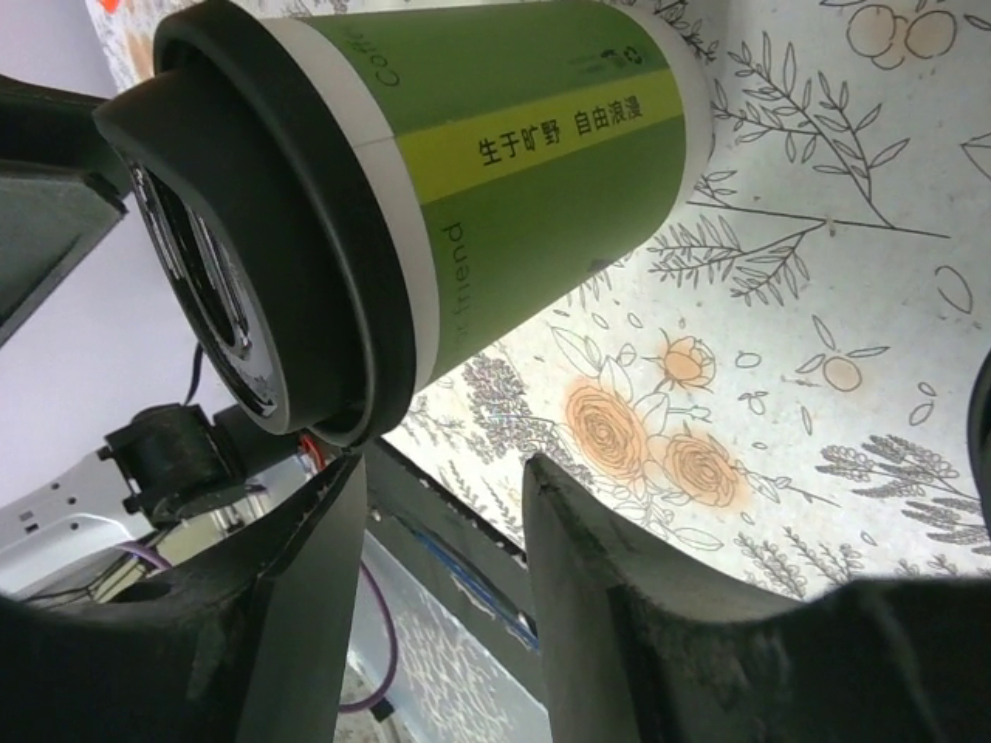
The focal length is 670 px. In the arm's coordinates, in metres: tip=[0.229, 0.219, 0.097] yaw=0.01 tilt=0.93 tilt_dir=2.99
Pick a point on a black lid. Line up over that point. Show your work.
Black lid: at (268, 231)
Where the gripper would land: (707, 308)
Gap right in the picture ~ -0.010 m
Gap up in the picture ~ 0.061 m
Picture right, in the arm's axes = (cos(yaw), sin(yaw)) = (cos(0.01), sin(0.01)) = (1.000, 0.010)
Picture up, in the arm's axes = (-sin(yaw), cos(yaw)) = (-0.010, 1.000)
Move = gap right * picture right + gap up * picture up = -0.010 * (1.000, 0.010) + 0.061 * (-0.010, 1.000) = (-0.011, 0.061) m
Goal = tip + move = (0.229, 0.219) + (-0.011, 0.061) = (0.218, 0.280) m
Distance to move = sqrt((-0.011)**2 + 0.061**2) = 0.062 m
Lined up before moving (within 0.02 m)? 0.062 >= 0.02, so no
